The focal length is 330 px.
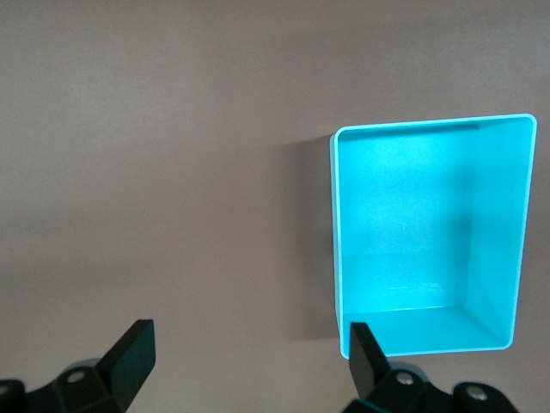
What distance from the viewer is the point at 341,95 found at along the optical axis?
48.4cm

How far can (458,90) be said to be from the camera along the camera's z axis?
483mm

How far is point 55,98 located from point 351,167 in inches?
17.77

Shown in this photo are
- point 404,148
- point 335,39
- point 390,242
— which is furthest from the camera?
point 390,242

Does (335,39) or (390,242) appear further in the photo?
(390,242)

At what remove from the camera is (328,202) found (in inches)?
20.48

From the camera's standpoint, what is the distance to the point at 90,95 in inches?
19.04

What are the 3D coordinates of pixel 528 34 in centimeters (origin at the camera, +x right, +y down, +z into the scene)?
(35.5, -24.4, 46.7)

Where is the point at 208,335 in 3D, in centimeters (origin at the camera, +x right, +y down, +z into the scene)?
(-11.9, 22.0, 57.3)

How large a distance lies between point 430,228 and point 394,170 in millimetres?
112

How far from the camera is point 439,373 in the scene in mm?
591

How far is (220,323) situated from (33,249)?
328 millimetres

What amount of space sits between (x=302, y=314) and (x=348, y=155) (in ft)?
0.90

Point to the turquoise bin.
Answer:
(333, 223)

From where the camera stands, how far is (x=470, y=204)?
0.52 metres

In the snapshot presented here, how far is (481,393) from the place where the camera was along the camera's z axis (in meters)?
0.09

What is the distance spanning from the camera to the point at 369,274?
1.785ft

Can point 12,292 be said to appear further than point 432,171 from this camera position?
Yes
